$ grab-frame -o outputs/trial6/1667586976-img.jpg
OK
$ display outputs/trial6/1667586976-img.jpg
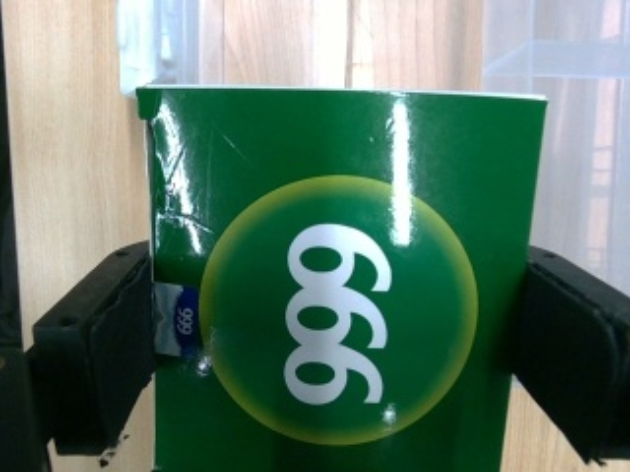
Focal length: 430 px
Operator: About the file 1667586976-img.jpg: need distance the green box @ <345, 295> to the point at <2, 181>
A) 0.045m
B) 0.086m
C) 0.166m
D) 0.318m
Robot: D
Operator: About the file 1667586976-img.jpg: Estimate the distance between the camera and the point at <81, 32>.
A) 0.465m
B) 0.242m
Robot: B
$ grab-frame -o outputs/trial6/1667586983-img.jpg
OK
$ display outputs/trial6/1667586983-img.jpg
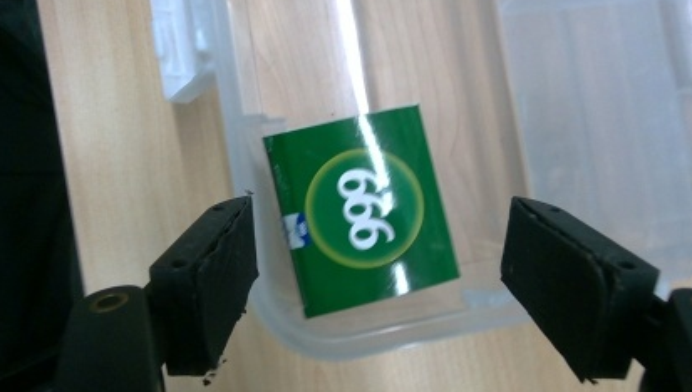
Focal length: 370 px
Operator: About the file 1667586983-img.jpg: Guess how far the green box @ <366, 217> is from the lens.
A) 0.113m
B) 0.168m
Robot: B
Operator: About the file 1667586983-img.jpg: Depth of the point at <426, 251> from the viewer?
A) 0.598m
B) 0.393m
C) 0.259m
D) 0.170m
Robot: D
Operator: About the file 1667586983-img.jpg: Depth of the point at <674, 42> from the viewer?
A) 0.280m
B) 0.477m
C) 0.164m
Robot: A
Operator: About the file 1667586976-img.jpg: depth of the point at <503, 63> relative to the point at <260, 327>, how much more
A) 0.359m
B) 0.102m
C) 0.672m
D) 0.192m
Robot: D
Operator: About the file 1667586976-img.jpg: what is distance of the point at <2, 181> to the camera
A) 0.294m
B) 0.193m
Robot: A
